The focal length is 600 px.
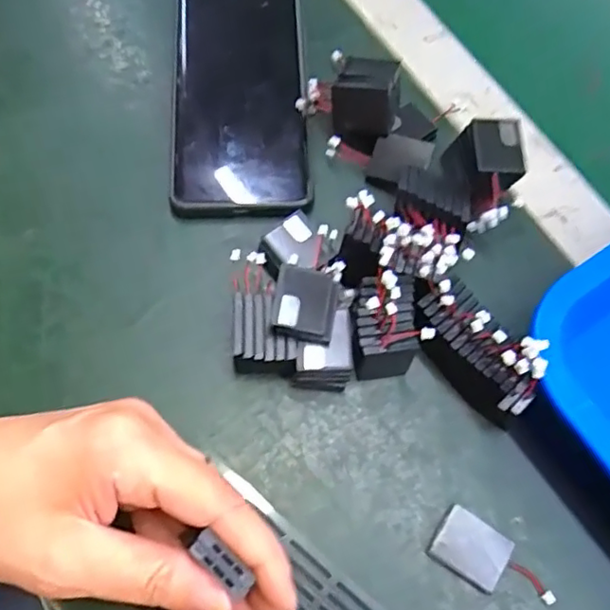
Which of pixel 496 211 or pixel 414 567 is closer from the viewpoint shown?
pixel 414 567

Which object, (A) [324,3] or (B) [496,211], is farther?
(A) [324,3]

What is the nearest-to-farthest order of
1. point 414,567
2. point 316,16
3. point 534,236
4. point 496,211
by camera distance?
point 414,567
point 496,211
point 534,236
point 316,16

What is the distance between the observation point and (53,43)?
36.2 centimetres

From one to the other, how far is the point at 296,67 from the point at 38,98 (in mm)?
151

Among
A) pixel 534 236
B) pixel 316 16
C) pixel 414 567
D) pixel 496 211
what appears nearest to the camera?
pixel 414 567

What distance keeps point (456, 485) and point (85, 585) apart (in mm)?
163

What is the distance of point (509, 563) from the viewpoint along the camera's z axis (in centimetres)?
26.6

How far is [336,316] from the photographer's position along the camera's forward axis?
0.926ft

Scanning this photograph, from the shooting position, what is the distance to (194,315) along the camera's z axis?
0.306 meters

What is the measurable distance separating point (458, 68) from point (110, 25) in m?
0.213

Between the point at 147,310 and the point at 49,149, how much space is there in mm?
114

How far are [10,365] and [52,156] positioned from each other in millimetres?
122

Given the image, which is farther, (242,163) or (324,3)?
(324,3)

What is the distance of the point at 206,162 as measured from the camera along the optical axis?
12.61 inches

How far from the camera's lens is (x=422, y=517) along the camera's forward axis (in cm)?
27.3

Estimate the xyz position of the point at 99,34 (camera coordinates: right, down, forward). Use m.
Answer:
(-0.122, -0.161, 0.360)

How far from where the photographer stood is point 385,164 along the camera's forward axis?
325mm

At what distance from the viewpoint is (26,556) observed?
19.6cm

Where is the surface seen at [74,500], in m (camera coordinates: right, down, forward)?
(-0.077, 0.065, 0.202)

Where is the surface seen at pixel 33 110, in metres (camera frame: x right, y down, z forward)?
(-0.155, -0.111, 0.345)

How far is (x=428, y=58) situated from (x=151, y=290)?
22.6 cm

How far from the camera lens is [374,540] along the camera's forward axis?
26.8 cm
